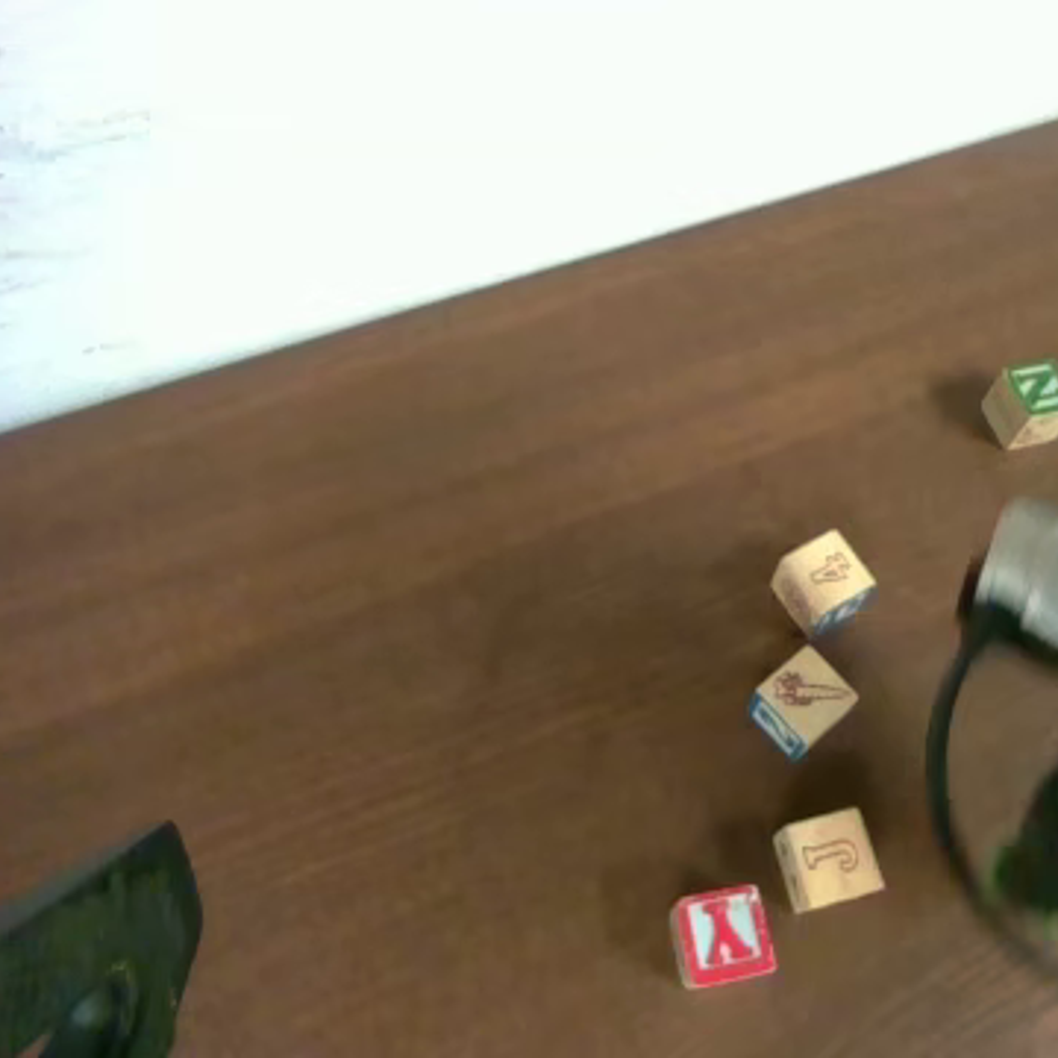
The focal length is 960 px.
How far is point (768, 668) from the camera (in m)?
0.419
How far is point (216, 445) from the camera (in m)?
0.451
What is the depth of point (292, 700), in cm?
39.7
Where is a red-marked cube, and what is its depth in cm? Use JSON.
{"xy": [721, 938], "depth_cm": 33.8}
